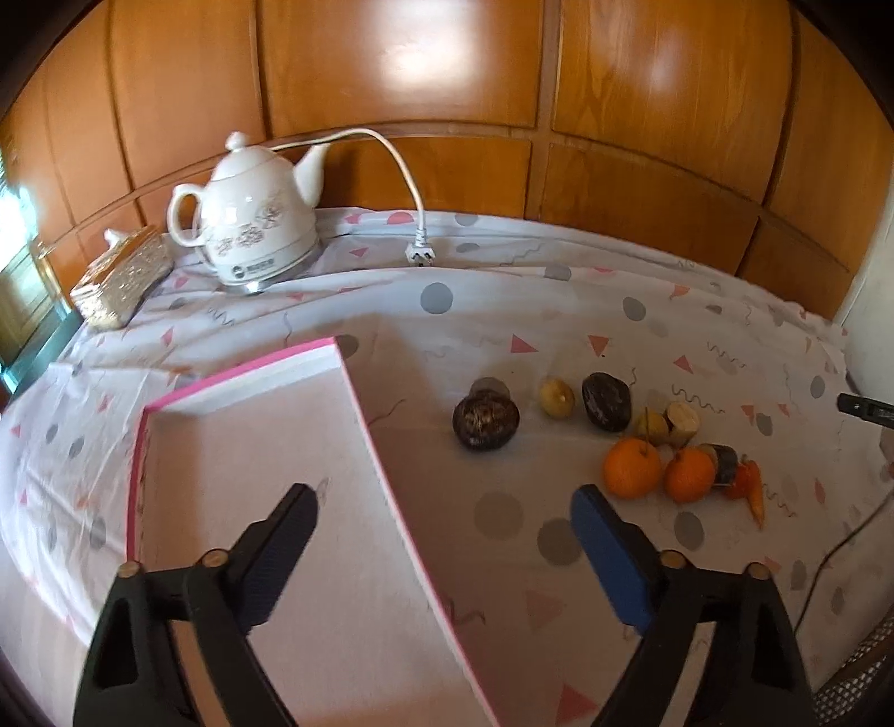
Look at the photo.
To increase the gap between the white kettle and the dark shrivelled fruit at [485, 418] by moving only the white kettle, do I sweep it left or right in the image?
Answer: left
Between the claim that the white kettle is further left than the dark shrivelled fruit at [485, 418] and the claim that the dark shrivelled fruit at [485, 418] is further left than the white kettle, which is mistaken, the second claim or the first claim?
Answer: the second claim
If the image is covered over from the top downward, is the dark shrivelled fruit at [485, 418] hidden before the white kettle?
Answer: no
